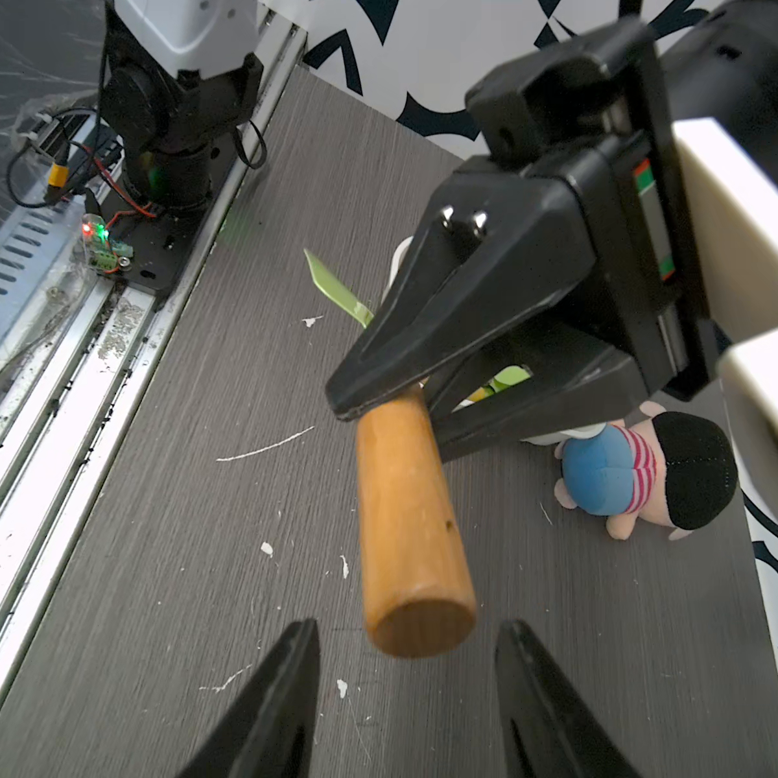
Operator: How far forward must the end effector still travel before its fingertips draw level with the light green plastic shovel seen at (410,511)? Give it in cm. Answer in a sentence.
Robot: Looking down the gripper's axis, the fingertips are behind the light green plastic shovel seen at (410,511) by 1cm.
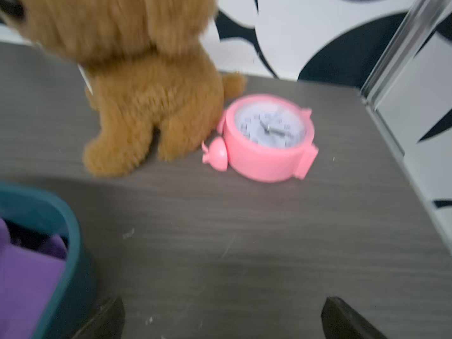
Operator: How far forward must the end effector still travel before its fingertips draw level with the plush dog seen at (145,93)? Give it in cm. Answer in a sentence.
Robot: Looking down the gripper's axis, the fingertips are behind the plush dog seen at (145,93) by 15cm.
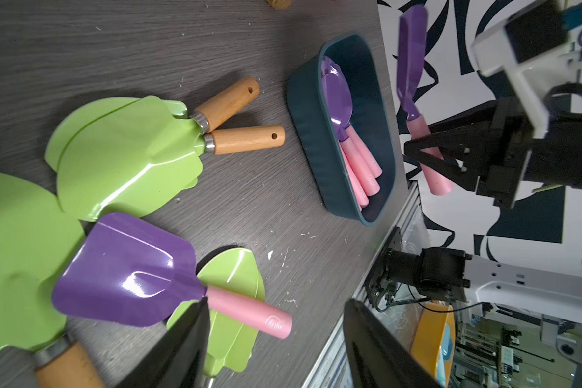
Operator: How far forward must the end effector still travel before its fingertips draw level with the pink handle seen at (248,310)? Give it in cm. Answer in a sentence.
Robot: Looking down the gripper's axis, the fingertips are behind the pink handle seen at (248,310) by 8cm.
